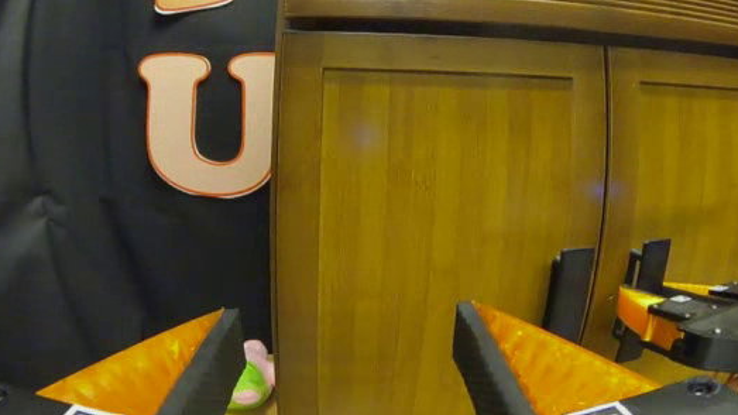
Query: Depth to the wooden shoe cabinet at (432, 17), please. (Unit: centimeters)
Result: approximately 32.0 centimeters
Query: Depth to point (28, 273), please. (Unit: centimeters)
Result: approximately 71.6 centimeters
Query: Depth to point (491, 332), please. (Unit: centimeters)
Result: approximately 14.0 centimeters
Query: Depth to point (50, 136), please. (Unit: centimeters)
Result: approximately 74.9 centimeters
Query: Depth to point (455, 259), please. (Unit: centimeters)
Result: approximately 37.8 centimeters
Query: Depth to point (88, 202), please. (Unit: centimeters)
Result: approximately 84.8 centimeters
